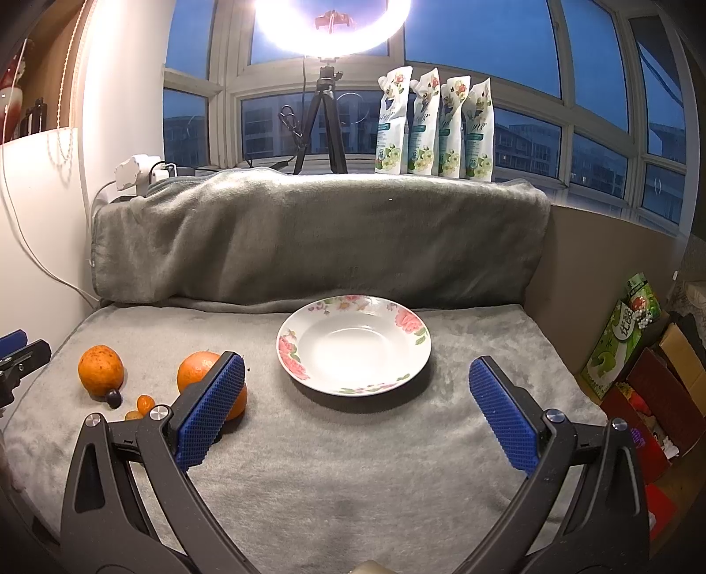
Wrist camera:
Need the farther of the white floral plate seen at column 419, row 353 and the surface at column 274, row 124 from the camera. surface at column 274, row 124
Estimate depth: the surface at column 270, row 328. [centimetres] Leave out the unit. 36.2
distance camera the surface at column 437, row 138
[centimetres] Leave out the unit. 45.4
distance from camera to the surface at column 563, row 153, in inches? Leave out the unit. 36.4
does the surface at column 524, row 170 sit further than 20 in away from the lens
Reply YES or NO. YES
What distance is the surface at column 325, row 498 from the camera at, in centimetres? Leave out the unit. 16.0
